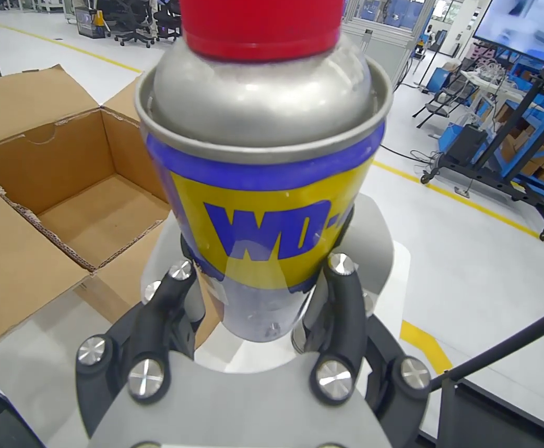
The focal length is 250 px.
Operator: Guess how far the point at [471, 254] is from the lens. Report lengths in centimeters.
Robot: 164.2 centimeters
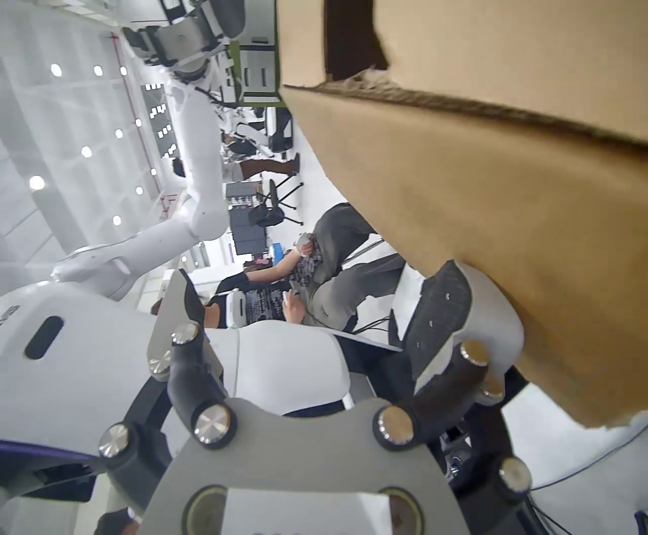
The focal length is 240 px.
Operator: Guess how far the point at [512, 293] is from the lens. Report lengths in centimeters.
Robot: 7.7 centimeters
